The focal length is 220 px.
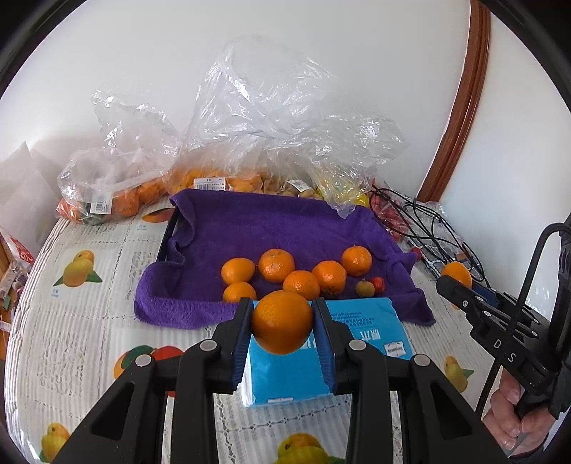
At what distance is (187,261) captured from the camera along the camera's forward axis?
25.8cm

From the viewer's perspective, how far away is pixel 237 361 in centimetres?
7.4

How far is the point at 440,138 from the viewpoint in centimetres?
49.3

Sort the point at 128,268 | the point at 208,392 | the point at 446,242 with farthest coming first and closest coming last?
the point at 446,242
the point at 128,268
the point at 208,392

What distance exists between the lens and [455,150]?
1.542ft

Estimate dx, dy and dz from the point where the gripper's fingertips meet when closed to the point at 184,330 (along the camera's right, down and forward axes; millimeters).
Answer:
(-99, 50, 68)

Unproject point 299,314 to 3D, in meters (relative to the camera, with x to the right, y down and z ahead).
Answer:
(0.009, 0.032, 0.101)

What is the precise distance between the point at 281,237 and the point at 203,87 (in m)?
0.24

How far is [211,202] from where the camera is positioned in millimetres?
329

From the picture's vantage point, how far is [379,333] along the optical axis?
0.574 ft

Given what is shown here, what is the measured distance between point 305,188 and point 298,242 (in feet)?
0.37

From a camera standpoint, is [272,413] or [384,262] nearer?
[272,413]

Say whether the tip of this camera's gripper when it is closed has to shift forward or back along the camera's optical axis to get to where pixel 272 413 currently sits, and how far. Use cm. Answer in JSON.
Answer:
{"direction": "forward", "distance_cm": 2.6}

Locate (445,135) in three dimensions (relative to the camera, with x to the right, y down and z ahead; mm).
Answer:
(514, -355, 477)

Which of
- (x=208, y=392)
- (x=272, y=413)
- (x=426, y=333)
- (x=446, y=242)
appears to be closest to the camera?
(x=208, y=392)

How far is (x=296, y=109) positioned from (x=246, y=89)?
0.12 meters

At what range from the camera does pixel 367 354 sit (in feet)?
0.22

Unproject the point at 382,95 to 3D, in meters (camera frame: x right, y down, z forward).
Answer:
(0.242, -0.366, 0.389)

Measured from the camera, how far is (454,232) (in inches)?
18.92

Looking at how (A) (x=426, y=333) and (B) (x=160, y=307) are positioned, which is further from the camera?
(A) (x=426, y=333)

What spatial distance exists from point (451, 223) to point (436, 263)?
326 mm

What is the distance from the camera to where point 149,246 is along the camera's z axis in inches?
10.34

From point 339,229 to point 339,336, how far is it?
0.32m

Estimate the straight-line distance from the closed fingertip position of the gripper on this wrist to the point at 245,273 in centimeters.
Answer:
11.2

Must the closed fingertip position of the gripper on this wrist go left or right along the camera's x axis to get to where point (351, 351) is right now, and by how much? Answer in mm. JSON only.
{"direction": "right", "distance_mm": 26}

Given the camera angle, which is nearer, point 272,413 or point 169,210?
point 272,413

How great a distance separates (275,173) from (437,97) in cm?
55.1
